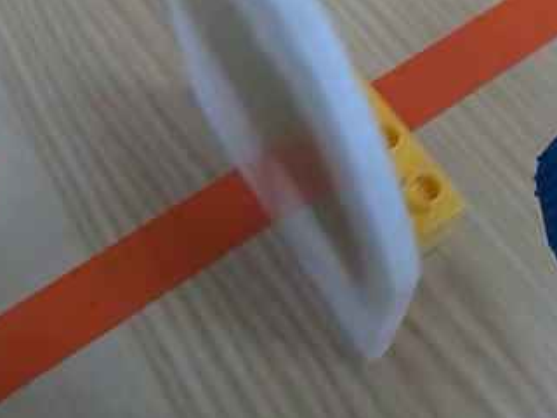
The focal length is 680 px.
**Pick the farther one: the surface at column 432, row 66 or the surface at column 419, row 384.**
surface at column 432, row 66

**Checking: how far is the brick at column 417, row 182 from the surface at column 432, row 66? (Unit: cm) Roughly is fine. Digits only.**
5

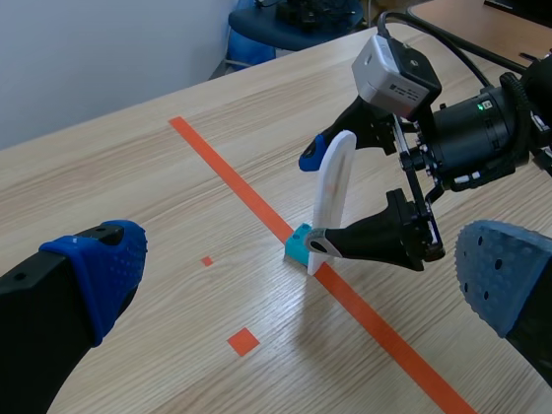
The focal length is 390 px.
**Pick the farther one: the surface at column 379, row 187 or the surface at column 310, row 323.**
surface at column 379, row 187

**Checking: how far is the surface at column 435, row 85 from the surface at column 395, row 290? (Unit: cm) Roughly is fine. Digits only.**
19

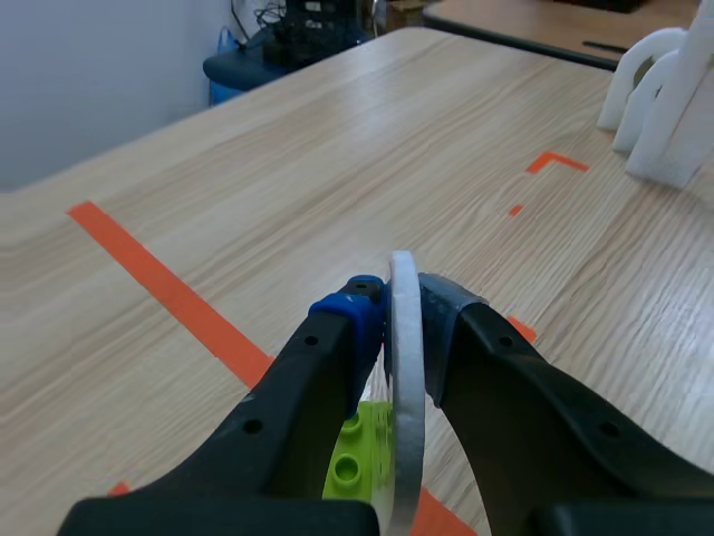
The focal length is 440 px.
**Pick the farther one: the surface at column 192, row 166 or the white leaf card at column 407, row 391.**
surface at column 192, row 166

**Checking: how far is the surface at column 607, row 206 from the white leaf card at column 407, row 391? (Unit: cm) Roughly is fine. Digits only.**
29

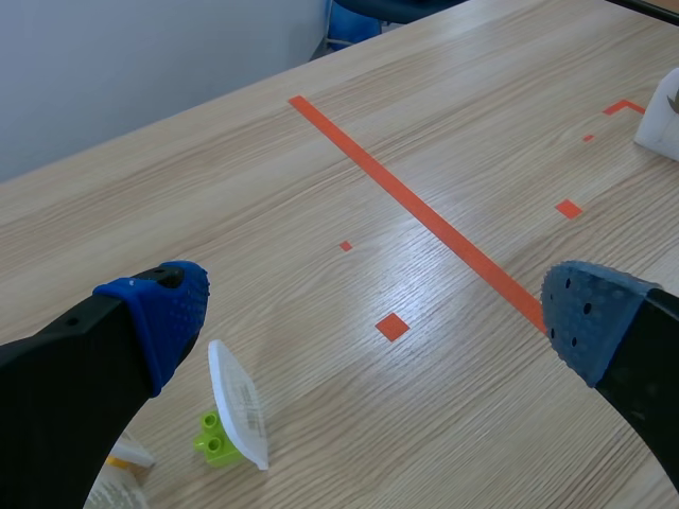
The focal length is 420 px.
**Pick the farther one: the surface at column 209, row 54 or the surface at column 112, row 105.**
surface at column 209, row 54

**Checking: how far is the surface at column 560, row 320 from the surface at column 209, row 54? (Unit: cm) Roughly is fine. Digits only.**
140

